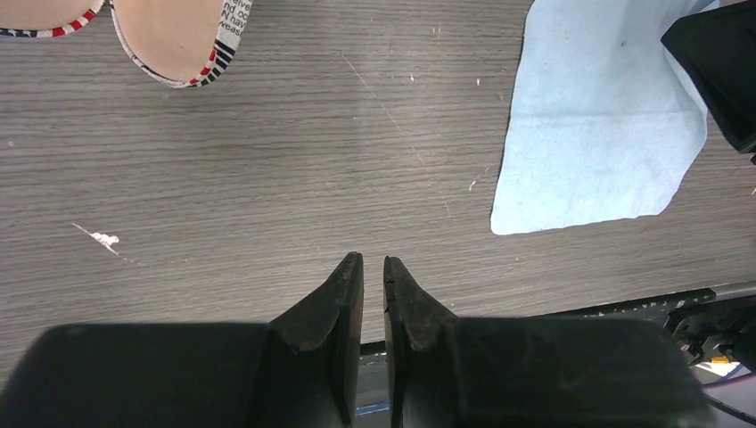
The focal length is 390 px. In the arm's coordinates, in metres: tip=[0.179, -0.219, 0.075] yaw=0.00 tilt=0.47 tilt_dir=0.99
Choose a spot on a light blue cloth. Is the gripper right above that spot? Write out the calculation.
Light blue cloth: at (607, 131)
Going straight down, the gripper lands at: (340, 196)
Gap right in the picture ≈ 0.158 m
Gap up in the picture ≈ 0.024 m
Picture right, in the arm's axes = (cos(yaw), sin(yaw)) = (cos(0.00), sin(0.00)) = (1.000, 0.000)
Picture up, in the arm's axes = (-sin(yaw), cos(yaw)) = (0.000, 1.000)
Move = gap right × picture right + gap up × picture up = 0.158 × (1.000, 0.000) + 0.024 × (0.000, 1.000) = (0.158, 0.024) m
Target = tip + move = (0.179, -0.219) + (0.158, 0.024) = (0.337, -0.195) m
Length of the move = √(0.158² + 0.024²) = 0.160 m
Lined up (within 0.02 m)? 0.160 ≥ 0.02, so no
